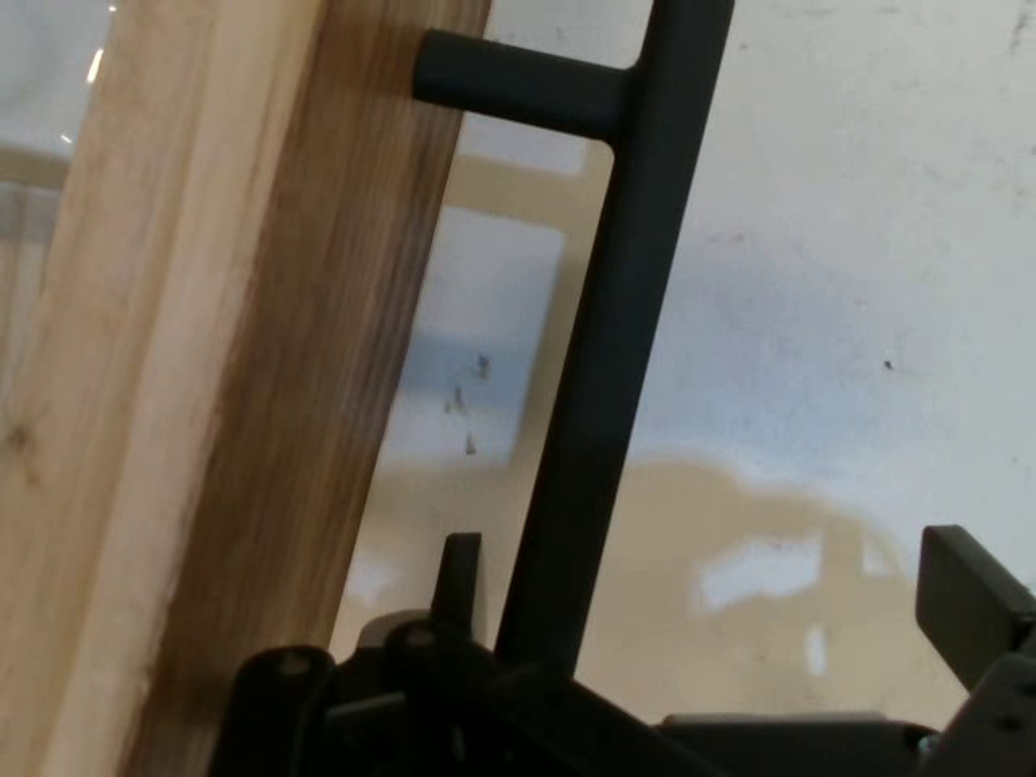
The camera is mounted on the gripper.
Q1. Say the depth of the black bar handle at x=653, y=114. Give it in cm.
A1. Approx. 16.2 centimetres

